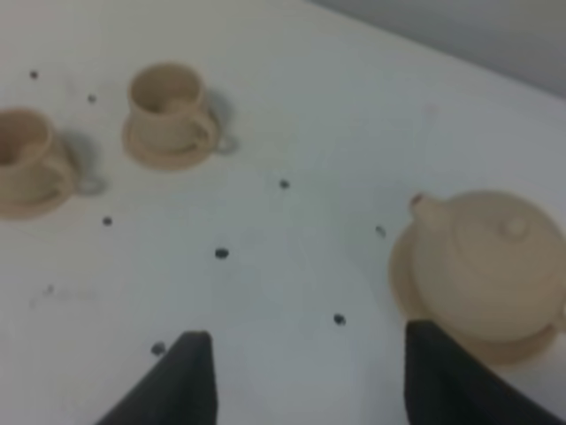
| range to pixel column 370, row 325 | 32.1cm |
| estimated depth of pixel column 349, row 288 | 33.5cm |
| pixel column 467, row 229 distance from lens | 28.8cm |
